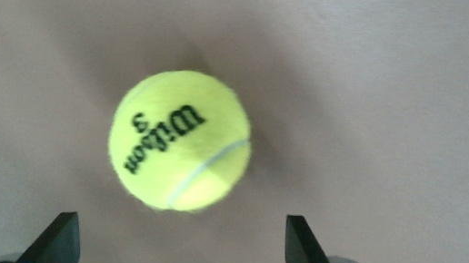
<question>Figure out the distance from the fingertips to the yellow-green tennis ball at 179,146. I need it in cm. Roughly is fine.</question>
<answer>Approx. 4 cm</answer>
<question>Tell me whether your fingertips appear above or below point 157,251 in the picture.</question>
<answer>Above</answer>
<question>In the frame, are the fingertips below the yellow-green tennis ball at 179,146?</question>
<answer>Yes</answer>
